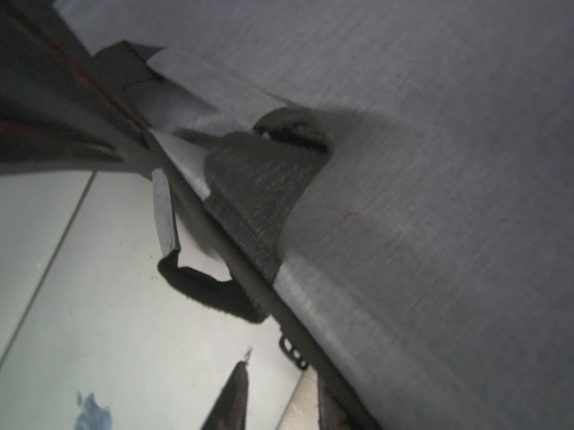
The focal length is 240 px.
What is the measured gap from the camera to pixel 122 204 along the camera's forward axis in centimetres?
18.1

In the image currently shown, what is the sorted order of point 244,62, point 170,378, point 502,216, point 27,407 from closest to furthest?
1. point 502,216
2. point 244,62
3. point 170,378
4. point 27,407

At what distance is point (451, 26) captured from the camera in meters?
0.099

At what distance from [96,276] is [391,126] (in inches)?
8.35

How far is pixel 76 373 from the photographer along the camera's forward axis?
0.550 ft

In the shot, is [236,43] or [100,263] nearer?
[236,43]

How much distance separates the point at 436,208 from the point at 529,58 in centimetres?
6.4

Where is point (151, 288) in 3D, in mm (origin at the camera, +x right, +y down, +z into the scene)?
(-92, 47, 161)

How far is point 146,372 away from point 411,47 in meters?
0.218

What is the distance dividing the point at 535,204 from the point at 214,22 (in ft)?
0.518

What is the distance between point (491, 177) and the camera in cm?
8.7

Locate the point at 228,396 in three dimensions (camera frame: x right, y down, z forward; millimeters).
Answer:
(-18, 51, 71)

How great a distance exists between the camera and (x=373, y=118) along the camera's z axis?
0.313 ft

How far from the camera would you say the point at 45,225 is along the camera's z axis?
19.8 cm

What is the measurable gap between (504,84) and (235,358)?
0.171m

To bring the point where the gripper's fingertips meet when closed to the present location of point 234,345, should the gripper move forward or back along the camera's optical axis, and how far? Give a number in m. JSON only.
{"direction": "forward", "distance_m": 0.044}

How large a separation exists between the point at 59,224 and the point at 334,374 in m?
0.238

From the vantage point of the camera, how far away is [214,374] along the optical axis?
0.138 meters

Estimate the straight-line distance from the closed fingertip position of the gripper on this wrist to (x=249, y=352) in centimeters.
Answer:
4.9

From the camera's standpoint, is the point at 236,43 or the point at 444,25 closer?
the point at 444,25

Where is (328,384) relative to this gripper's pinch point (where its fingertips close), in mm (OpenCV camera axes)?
(13, -5, -20)

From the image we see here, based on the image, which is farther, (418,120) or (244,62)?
(244,62)

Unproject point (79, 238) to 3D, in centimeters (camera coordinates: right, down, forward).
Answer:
(-16.2, 1.7, 18.6)

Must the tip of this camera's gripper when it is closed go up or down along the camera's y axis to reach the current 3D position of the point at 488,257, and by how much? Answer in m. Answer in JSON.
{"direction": "up", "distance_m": 0.041}

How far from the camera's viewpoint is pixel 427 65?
0.321ft

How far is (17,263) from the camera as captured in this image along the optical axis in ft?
0.656

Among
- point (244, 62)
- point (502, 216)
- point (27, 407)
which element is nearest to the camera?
point (502, 216)
